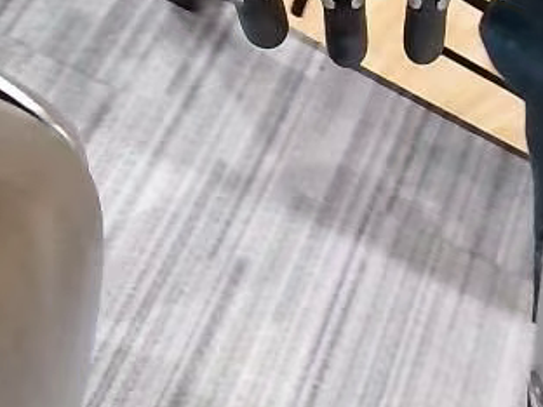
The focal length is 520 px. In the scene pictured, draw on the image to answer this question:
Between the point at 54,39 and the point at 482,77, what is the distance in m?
0.461

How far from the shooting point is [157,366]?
58.7cm

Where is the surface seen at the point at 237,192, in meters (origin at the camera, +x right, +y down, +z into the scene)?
(-0.036, -0.013, 0.629)

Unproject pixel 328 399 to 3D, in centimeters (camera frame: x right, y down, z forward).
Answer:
(6.5, 22.1, 60.7)

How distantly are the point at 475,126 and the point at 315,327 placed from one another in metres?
0.342

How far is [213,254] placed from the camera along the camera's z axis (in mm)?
614

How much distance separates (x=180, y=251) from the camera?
0.610 meters

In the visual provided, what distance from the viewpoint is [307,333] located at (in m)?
0.614

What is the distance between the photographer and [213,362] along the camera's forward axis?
0.595 metres

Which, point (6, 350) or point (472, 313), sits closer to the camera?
point (6, 350)

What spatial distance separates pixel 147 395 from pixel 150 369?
0.081 feet

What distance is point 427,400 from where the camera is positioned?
0.623 metres

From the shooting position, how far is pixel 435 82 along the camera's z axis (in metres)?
0.595

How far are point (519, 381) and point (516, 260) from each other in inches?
6.24

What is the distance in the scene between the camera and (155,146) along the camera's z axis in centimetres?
62.7

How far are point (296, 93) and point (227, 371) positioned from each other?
1.083 ft

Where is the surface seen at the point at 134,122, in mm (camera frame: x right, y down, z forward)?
(-143, -89, 629)

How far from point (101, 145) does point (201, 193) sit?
0.112m

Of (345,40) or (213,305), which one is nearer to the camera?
(345,40)

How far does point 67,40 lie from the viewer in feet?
2.078

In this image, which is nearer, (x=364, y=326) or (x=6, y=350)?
(x=6, y=350)
